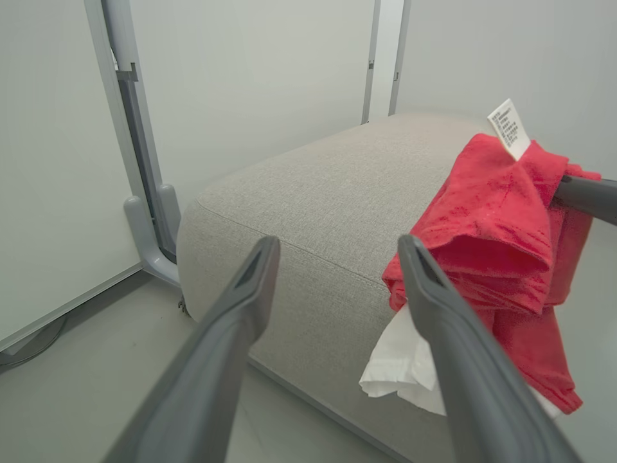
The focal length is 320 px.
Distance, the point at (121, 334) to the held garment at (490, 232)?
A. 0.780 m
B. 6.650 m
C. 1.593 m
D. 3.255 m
A

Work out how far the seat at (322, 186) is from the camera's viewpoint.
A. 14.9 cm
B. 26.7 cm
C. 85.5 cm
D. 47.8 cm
D

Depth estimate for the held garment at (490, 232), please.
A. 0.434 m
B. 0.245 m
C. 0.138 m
C

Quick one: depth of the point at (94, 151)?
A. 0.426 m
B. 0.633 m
B

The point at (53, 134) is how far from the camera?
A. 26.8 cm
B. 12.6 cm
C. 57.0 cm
C

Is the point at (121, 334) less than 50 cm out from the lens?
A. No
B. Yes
A

